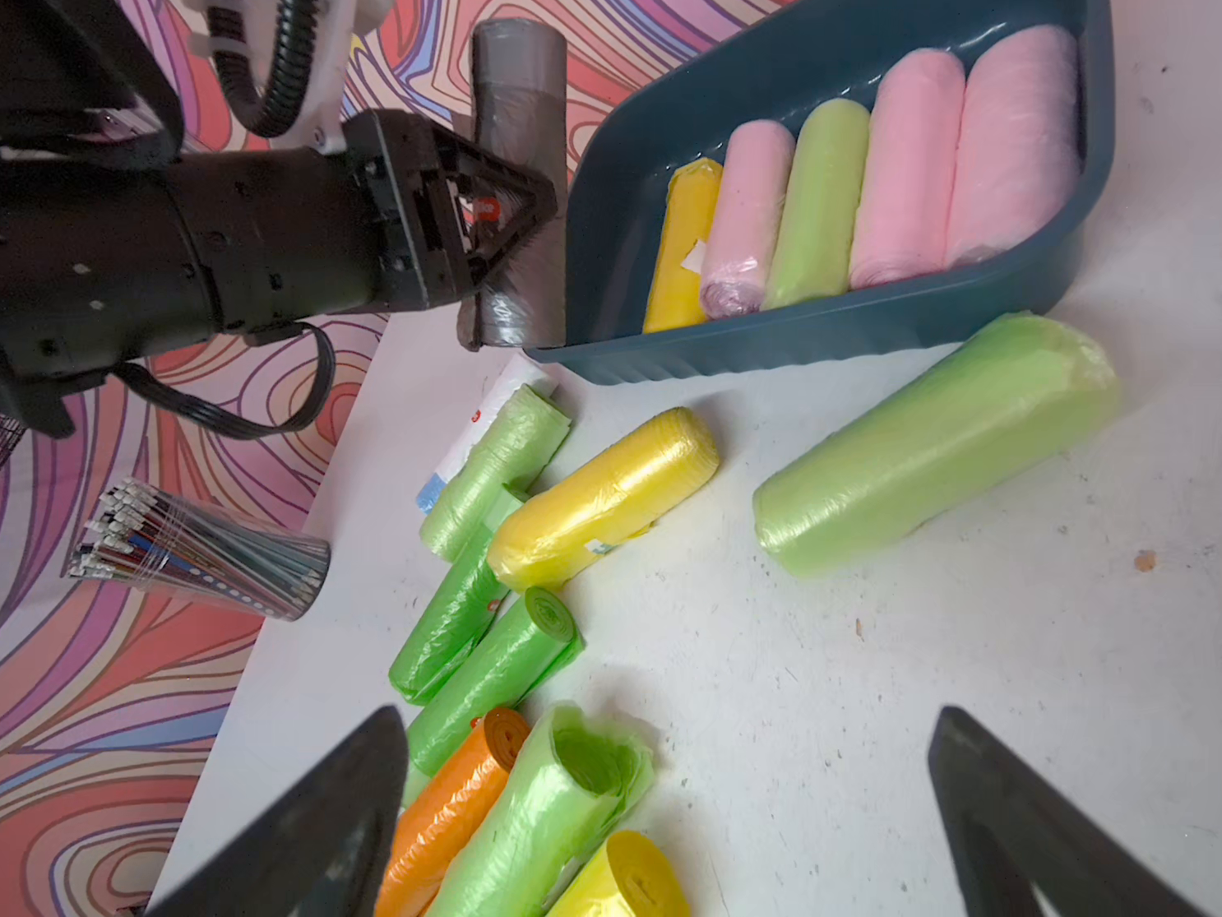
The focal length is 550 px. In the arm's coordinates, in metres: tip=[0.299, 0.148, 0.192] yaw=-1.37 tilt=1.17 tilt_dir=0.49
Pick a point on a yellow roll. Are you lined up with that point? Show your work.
Yellow roll: pixel (682, 246)
Going straight down, the gripper lands at: (926, 801)
Offset right in the image: about -0.074 m
Offset up in the image: about 0.307 m
Image right, in the arm's axes = (cos(yaw), sin(yaw)) = (cos(-1.37), sin(-1.37)) = (0.199, -0.980)
Image up, in the arm's axes = (-sin(yaw), cos(yaw)) = (0.980, 0.199)
Move = offset right * image right + offset up * image up = -0.074 * (0.199, -0.980) + 0.307 * (0.980, 0.199) = (0.286, 0.134) m
New position = tip + move = (0.299, 0.148) + (0.286, 0.134) = (0.585, 0.282) m
Length of the move = sqrt(0.286^2 + 0.134^2) = 0.316 m
Lined up (within 0.02 m)? 0.316 >= 0.02, so no
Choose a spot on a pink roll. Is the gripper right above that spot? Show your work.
Pink roll: pixel (746, 212)
Going straight down, the gripper lands at: (926, 801)
Offset right in the image: about -0.023 m
Offset up in the image: about 0.294 m
Image right, in the arm's axes = (cos(yaw), sin(yaw)) = (cos(-1.37), sin(-1.37)) = (0.199, -0.980)
Image up, in the arm's axes = (-sin(yaw), cos(yaw)) = (0.980, 0.199)
Move = offset right * image right + offset up * image up = -0.023 * (0.199, -0.980) + 0.294 * (0.980, 0.199) = (0.284, 0.081) m
New position = tip + move = (0.299, 0.148) + (0.284, 0.081) = (0.583, 0.229) m
Length of the move = sqrt(0.284^2 + 0.081^2) = 0.295 m
Lined up (within 0.02 m)? 0.295 >= 0.02, so no
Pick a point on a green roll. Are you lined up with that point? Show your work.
Green roll: pixel (813, 203)
Going straight down, the gripper lands at: (926, 801)
Offset right in the image: about 0.018 m, ignoring height (the point only appears left of the landing spot because of the viewpoint)
Offset up in the image: about 0.275 m
Image right, in the arm's axes = (cos(yaw), sin(yaw)) = (cos(-1.37), sin(-1.37)) = (0.199, -0.980)
Image up, in the arm's axes = (-sin(yaw), cos(yaw)) = (0.980, 0.199)
Move = offset right * image right + offset up * image up = 0.018 * (0.199, -0.980) + 0.275 * (0.980, 0.199) = (0.273, 0.037) m
New position = tip + move = (0.299, 0.148) + (0.273, 0.037) = (0.572, 0.185) m
Length of the move = sqrt(0.273^2 + 0.037^2) = 0.275 m
Lined up (within 0.02 m)? 0.275 >= 0.02, so no
